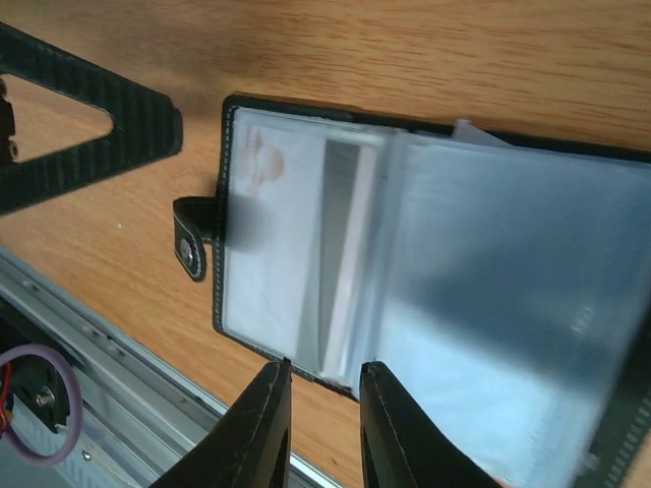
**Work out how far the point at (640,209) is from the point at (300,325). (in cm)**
around 10.9 centimetres

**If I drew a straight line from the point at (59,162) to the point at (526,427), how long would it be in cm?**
around 14.2 centimetres

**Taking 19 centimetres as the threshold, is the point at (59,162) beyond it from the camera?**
nope

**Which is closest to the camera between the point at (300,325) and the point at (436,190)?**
the point at (436,190)

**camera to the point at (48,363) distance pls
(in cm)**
around 27.1 centimetres

